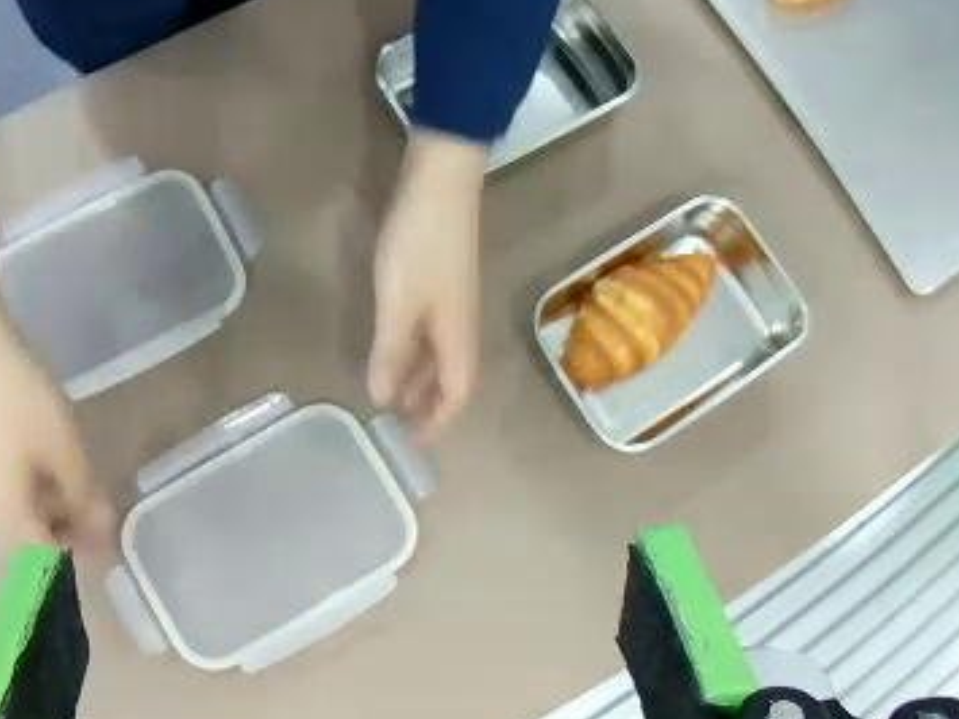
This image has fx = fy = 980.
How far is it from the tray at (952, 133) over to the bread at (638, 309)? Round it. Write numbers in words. Thirty-eight centimetres
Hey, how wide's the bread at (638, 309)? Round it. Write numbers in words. Seven centimetres
